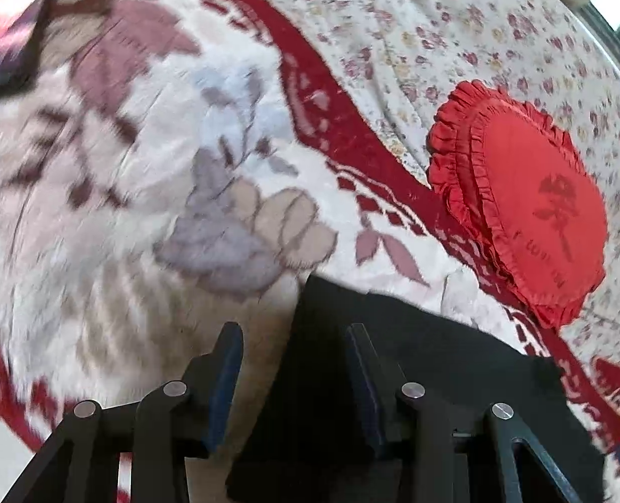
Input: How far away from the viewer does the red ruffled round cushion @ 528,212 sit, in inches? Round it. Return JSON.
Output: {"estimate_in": 14}
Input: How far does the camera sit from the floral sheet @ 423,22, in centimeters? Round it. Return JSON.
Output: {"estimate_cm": 44}
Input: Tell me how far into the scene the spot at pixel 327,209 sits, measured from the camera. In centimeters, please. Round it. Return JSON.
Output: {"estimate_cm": 26}
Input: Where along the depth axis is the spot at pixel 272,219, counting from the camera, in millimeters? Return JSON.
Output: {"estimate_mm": 226}
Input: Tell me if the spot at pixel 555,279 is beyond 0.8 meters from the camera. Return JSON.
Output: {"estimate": false}
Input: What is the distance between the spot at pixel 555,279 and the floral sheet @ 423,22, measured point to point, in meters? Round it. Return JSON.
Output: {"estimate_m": 0.50}
